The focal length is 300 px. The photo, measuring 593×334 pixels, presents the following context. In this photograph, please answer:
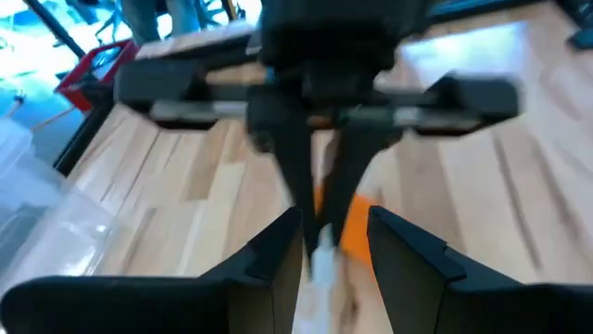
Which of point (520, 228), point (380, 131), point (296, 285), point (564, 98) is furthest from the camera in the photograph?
point (564, 98)

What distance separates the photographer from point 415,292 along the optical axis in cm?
6.8

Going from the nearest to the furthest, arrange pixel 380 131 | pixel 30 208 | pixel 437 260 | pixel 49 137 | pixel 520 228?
pixel 437 260 < pixel 380 131 < pixel 520 228 < pixel 30 208 < pixel 49 137

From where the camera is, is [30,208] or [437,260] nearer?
[437,260]

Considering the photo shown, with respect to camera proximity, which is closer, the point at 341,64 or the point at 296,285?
the point at 296,285

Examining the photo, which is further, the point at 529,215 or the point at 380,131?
the point at 529,215

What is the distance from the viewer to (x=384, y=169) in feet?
1.05

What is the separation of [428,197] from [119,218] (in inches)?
14.51

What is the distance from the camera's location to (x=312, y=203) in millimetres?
140

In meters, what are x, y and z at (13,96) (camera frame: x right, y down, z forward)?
(-2.677, -0.686, 2.782)

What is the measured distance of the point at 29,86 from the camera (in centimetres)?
286.2

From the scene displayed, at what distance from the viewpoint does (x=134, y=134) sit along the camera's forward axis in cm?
49.0

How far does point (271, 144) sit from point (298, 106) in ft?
0.07

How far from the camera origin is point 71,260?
35.7 cm

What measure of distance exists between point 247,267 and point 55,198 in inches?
13.42

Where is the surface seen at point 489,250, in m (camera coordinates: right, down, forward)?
(0.157, 0.066, 0.244)

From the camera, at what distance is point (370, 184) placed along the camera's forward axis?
31.4 centimetres

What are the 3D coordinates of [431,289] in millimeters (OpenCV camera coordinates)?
(27, 24, 61)

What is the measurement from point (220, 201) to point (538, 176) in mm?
324

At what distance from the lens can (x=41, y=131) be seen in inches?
88.12

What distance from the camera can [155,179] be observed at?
0.41 m

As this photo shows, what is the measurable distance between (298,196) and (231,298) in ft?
0.34

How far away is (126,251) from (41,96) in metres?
3.18
